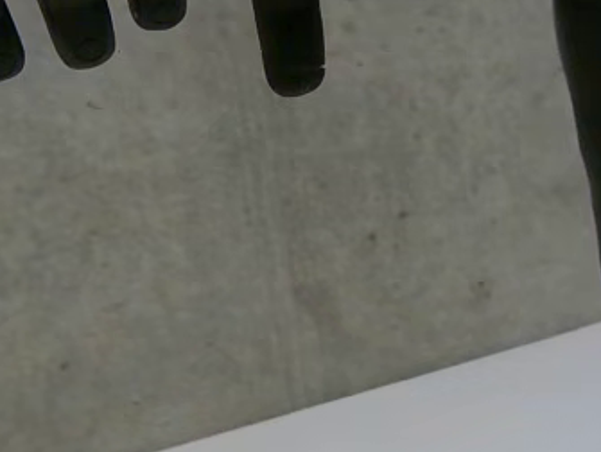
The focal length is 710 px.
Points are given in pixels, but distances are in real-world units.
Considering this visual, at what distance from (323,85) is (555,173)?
0.277 m

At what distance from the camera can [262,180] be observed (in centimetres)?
65.9

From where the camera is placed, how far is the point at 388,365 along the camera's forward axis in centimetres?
71.6

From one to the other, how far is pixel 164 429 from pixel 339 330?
19.3 centimetres

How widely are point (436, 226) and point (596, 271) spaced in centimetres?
21.1

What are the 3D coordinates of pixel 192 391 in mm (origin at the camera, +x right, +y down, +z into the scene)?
(-101, 156, 655)

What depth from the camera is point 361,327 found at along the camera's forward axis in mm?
704

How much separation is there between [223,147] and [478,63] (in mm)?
276

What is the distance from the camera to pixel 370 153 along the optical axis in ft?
2.267

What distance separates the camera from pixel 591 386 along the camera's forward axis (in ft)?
2.096

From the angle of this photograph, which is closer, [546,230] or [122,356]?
[122,356]

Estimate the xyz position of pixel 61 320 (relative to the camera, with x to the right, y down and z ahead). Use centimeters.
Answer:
(-21.0, 8.3, 61.3)

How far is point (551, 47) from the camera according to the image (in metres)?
0.747

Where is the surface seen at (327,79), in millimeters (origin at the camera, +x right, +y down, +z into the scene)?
(25, -137, 672)

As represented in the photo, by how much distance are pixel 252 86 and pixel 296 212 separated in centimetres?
12.4

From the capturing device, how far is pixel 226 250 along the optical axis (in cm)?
65.4

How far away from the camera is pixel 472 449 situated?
564 mm

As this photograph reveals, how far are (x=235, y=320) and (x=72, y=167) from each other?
202 mm

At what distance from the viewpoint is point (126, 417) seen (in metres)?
0.637

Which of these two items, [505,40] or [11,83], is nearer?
[11,83]

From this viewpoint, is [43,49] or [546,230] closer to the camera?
[43,49]
